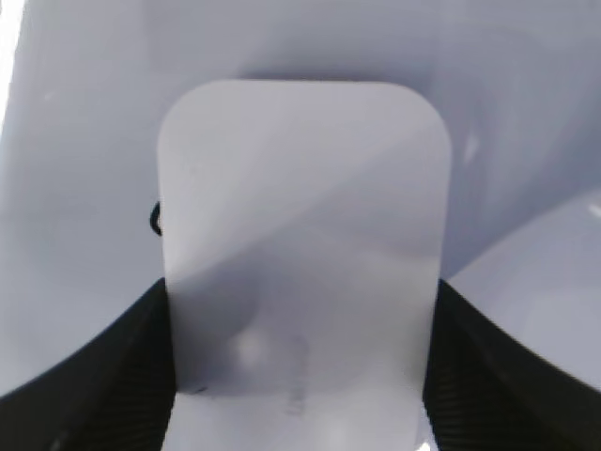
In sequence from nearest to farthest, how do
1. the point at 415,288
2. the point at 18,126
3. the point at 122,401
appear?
the point at 122,401
the point at 415,288
the point at 18,126

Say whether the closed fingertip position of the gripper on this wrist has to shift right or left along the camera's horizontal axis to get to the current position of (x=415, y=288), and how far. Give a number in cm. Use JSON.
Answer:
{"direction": "right", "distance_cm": 2.6}

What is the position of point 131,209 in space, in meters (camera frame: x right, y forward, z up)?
(-0.050, 0.136, 0.000)

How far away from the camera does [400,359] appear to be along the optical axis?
0.350 ft

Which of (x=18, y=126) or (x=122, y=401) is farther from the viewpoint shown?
(x=18, y=126)

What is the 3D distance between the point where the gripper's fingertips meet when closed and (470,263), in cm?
5.4

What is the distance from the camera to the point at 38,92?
0.124 meters

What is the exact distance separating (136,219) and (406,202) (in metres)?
0.082

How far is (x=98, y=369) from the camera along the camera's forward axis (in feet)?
0.256

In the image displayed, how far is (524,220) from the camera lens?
0.426ft

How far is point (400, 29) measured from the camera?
0.366 feet

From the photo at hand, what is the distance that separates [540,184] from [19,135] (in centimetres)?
14.4

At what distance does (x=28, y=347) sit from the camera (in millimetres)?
161

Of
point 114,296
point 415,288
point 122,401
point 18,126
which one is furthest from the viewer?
point 114,296

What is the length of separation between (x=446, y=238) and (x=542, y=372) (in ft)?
0.200

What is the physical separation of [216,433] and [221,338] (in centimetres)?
2.7

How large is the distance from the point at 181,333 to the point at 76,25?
0.263 feet

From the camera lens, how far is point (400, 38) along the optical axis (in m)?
0.112

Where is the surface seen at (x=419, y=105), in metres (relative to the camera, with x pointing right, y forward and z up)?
(0.023, 0.091, 0.020)

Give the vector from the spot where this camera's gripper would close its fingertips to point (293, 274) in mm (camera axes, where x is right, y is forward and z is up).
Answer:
(-1, -21, 11)

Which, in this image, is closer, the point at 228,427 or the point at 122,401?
the point at 122,401

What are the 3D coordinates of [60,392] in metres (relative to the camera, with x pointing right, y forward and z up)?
(-0.037, 0.072, -0.028)

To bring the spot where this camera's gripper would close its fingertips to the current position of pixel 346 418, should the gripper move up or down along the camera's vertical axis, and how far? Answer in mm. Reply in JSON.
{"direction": "down", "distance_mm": 26}

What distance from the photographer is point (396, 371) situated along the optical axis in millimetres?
108

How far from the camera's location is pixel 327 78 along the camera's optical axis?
0.385 feet

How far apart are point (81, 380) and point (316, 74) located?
8.4cm

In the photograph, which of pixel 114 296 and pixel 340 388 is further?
pixel 114 296
